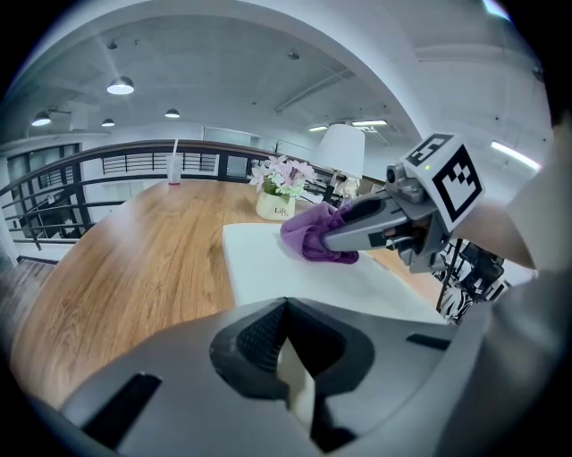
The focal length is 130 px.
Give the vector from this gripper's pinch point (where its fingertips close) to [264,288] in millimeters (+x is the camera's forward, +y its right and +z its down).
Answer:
(22, -29, 7)

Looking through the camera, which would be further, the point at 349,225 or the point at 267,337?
the point at 349,225

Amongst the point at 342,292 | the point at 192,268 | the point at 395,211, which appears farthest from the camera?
the point at 192,268

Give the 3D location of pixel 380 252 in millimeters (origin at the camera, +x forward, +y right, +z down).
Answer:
(397, 320, 73)

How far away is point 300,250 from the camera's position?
180 mm

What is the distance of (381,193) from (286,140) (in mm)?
6053

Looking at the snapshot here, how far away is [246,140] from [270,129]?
41.96 inches

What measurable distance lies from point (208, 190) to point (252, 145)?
5.547 m

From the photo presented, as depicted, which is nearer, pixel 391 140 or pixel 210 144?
pixel 210 144

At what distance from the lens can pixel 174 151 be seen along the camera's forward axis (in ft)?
1.583

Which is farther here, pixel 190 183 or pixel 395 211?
pixel 190 183

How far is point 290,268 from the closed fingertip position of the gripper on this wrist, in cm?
4.6

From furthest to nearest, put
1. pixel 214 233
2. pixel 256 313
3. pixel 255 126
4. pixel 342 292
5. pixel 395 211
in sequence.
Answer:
pixel 255 126
pixel 214 233
pixel 342 292
pixel 395 211
pixel 256 313

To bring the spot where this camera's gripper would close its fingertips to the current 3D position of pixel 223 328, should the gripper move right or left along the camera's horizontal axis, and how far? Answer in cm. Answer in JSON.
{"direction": "left", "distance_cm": 4.1}

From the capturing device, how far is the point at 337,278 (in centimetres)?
16.0

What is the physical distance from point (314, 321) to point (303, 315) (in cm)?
1.0

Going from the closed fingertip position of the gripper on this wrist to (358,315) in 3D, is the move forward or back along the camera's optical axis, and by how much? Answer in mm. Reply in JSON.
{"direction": "back", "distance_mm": 38}

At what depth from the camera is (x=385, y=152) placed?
347.5 cm

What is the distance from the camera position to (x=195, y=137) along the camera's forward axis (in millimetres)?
3949

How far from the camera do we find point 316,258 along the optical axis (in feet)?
0.610

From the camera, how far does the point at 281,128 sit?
15.393 ft

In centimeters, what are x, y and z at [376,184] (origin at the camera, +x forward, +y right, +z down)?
(369.2, 290.8, -147.7)

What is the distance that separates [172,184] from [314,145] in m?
6.166

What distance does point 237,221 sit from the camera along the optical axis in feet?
1.179

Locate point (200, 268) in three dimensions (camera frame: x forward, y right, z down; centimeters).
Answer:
(19.4, -13.7, 6.1)

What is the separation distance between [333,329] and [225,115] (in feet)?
19.814

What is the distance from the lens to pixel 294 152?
524.5cm
